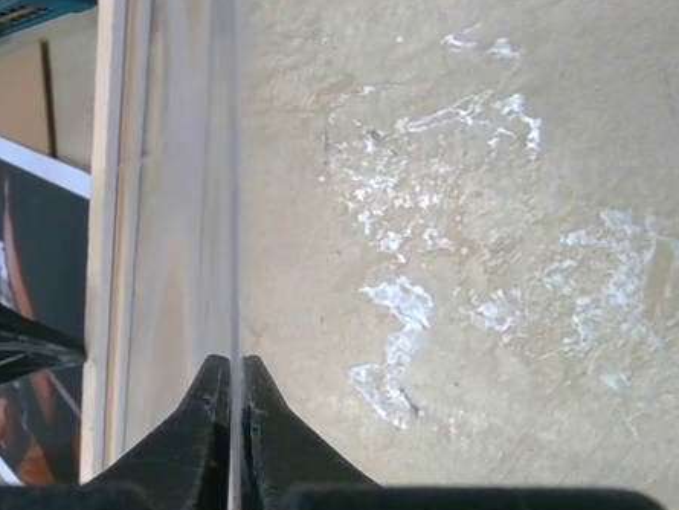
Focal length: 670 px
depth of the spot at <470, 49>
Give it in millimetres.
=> Close to 234 mm.
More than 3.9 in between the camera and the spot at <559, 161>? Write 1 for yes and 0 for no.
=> 1
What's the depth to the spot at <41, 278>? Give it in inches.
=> Somewhere near 17.8 in.
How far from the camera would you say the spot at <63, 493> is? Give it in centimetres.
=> 3.2 cm, roughly.
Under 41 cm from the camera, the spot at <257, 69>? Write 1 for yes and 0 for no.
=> 1
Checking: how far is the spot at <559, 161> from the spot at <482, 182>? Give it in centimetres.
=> Roughly 2.6 cm in a straight line.
